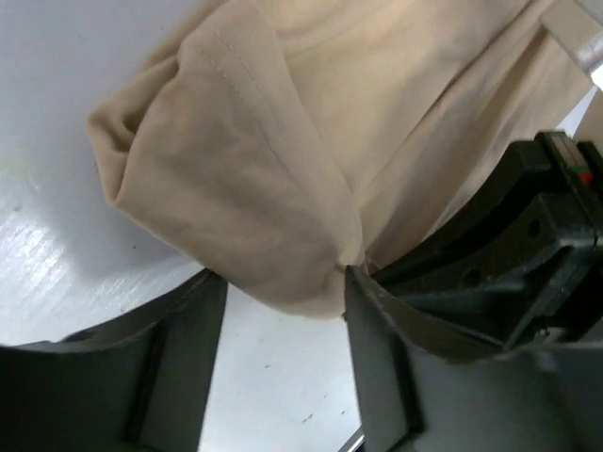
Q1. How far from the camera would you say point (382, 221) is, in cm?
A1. 21.2

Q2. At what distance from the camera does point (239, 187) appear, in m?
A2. 0.140

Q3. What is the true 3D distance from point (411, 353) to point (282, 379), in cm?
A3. 19.3

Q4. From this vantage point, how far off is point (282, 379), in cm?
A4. 23.9

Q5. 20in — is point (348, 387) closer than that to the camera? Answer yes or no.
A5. Yes.

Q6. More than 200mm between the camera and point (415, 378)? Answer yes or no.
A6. No.

